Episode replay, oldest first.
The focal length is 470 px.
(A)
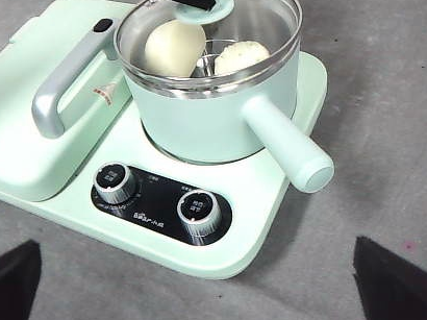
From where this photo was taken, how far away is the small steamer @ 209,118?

36.8 cm

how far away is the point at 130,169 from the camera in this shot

42.7 cm

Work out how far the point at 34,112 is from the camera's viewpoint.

40.8 cm

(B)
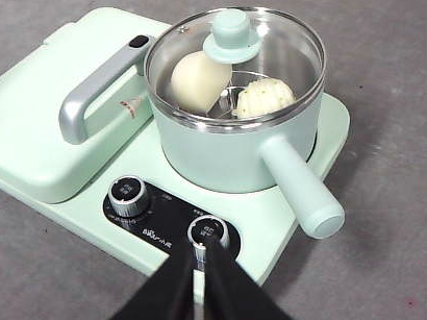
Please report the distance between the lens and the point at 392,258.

43.2 cm

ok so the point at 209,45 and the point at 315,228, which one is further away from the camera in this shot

the point at 209,45

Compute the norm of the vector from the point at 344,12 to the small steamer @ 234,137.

41.0 cm

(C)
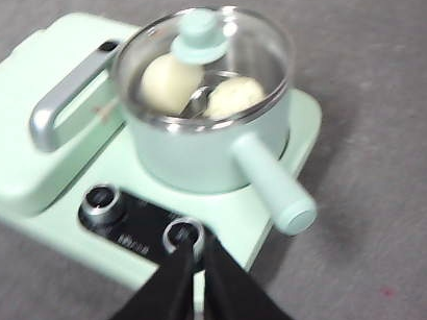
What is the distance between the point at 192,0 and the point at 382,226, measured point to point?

47.1 cm

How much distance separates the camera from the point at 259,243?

39.8 cm

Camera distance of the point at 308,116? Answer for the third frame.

47.5 cm

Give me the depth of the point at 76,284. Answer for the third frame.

43.7 cm

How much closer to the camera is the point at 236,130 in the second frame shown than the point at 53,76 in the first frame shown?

5.6 cm

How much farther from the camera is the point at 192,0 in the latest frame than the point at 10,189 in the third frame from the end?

32.2 cm

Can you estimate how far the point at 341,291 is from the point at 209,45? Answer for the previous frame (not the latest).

23.9 cm

